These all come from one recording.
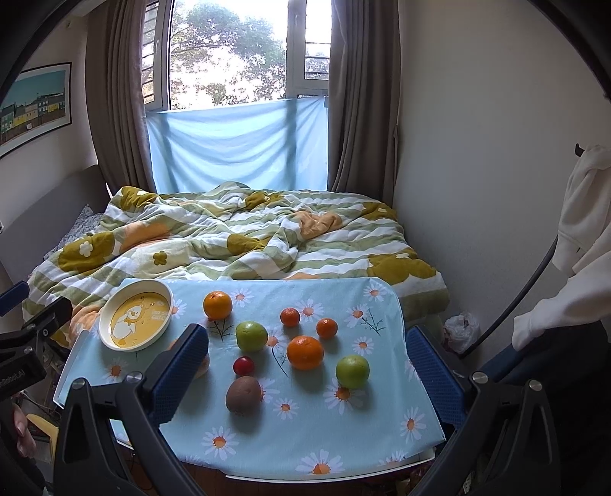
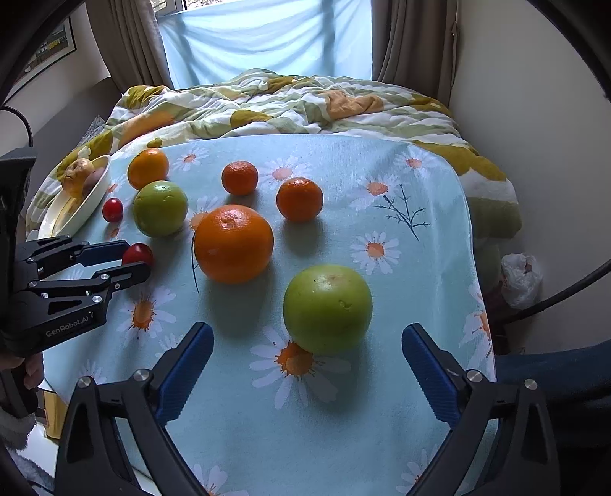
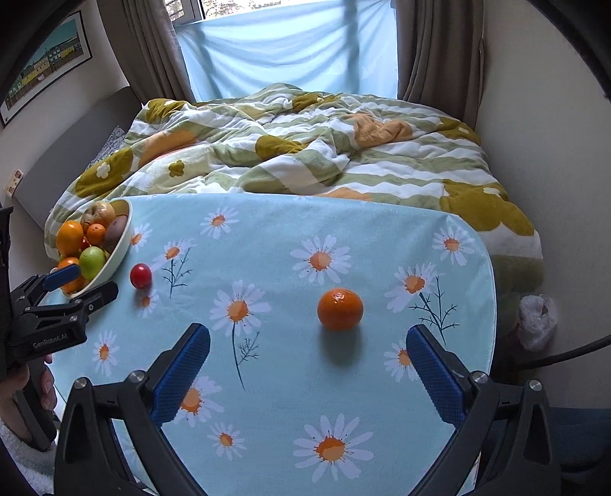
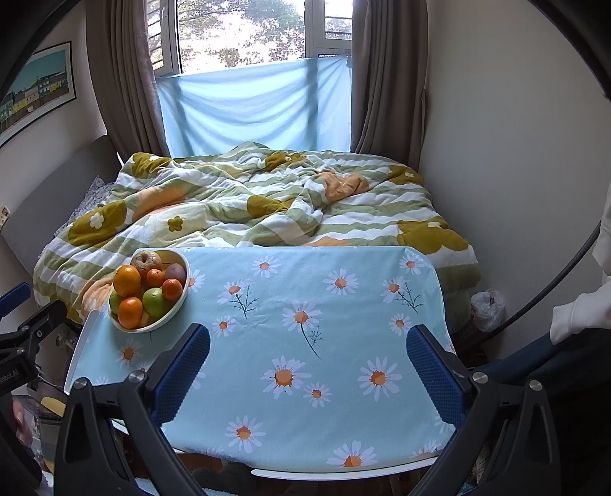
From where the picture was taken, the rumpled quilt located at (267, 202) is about 33.2 inches away.
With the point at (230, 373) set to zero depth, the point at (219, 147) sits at 45.1 inches.
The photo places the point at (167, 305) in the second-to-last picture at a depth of 9.1 inches.
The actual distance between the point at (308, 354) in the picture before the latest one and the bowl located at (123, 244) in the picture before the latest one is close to 11.4 inches.
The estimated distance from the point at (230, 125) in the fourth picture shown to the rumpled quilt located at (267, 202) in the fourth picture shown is 37.3 inches.
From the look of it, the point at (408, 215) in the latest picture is 31.6 inches from the camera.
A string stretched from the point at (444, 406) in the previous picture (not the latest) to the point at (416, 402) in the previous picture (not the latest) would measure 4.6 inches.
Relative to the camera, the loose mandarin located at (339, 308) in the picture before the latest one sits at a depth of 7.1 inches.
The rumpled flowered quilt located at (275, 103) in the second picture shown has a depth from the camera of 29.9 inches.
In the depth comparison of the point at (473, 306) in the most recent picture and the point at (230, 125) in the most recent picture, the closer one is the point at (473, 306) in the most recent picture.
